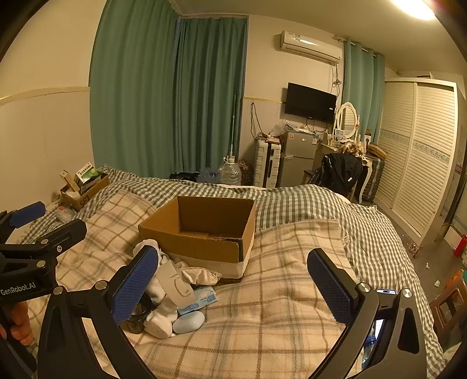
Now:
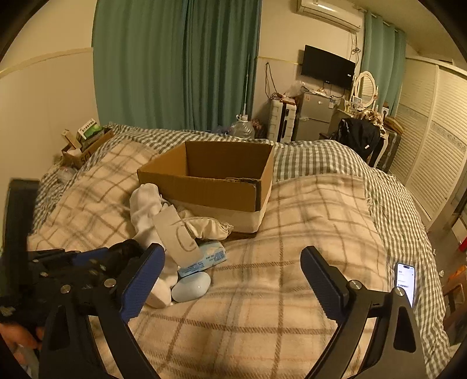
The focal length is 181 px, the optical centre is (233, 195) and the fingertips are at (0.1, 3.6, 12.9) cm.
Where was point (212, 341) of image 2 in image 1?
[209, 361]
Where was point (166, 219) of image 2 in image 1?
[166, 273]
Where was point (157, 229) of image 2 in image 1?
[158, 278]
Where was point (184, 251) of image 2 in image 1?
[181, 296]
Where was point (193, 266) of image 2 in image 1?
[190, 306]
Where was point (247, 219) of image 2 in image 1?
[233, 268]
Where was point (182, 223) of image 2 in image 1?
[178, 276]
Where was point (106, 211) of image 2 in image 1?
[112, 259]
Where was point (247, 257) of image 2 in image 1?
[233, 299]
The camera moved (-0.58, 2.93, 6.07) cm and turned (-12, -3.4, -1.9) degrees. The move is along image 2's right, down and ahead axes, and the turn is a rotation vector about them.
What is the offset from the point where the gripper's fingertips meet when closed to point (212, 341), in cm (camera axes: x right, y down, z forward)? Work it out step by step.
Match in image 1: (209, 361)
Lens distortion: too large to triangulate
Depth by eye ≈ 12.0 cm
Right of the camera ≈ -1.8 cm
Down from the camera ≈ 12.9 cm
Offset = (right, down, depth) - fingertips = (-1.8, 12.9, 12.0) - (0.1, 3.6, 12.9) = (-1.9, 9.3, -0.9) cm
If I closed now, would that point be between the fingertips? no
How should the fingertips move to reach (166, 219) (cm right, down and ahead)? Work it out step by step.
Match in image 1: (166, 273)
Lens distortion: too large to triangulate
Depth by eye ≈ 18.6 cm
Right of the camera ≈ -7.3 cm
Down from the camera ≈ 2.6 cm
Offset = (right, down, depth) - fingertips = (-7.3, 2.6, 18.6) - (0.1, 3.6, 12.9) = (-7.4, -1.0, 5.7) cm
If I closed now, would that point be between the fingertips? no
